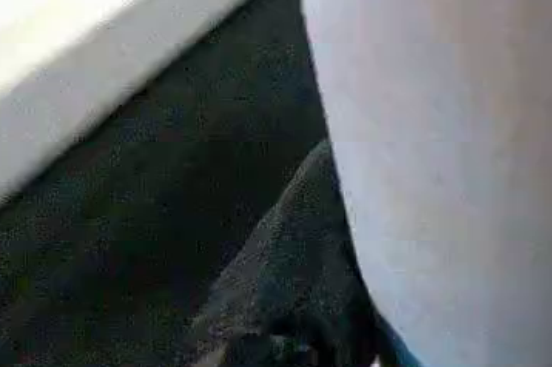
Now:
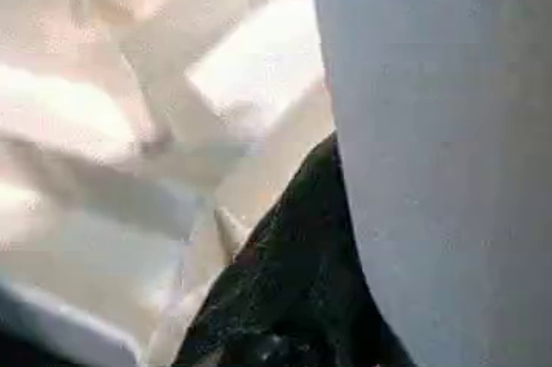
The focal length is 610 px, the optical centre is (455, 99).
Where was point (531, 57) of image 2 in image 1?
out of view
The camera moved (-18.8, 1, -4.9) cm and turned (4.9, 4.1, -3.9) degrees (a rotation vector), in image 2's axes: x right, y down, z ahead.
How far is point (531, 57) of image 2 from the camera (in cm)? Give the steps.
Same point in image 1: out of view, so can't triangulate
Depth: about 4.5 cm
